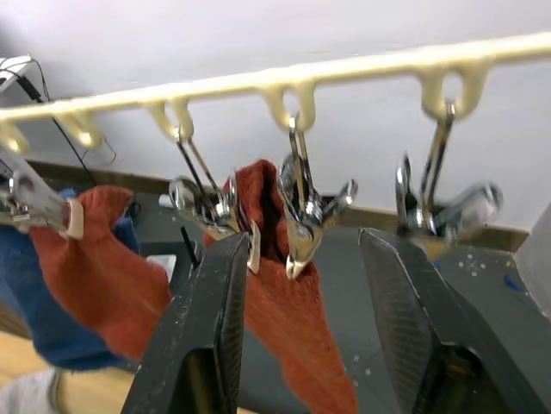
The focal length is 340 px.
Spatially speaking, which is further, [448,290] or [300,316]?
[300,316]

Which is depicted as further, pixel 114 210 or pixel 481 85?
pixel 114 210

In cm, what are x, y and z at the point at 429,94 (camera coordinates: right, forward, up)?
(5.1, 11.1, 3.7)

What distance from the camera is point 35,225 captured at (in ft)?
0.54

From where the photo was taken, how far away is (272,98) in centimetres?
11.5

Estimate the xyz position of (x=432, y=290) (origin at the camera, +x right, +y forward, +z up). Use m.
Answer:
(0.032, 0.068, -0.017)

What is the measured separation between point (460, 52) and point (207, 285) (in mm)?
98

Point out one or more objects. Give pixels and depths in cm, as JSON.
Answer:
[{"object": "metal clip", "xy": [300, 208], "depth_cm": 12.5}]

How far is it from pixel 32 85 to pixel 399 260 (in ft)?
3.79

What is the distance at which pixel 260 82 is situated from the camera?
0.366ft

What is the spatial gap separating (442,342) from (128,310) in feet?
0.68

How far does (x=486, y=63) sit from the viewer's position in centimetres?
10.0

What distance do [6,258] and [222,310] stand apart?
21.1 centimetres

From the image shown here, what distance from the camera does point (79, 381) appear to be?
30.7cm

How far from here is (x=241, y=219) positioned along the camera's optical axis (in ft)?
0.48

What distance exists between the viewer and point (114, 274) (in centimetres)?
19.6

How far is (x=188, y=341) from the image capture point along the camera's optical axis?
0.06 meters

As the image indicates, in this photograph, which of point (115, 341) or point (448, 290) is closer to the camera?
point (448, 290)
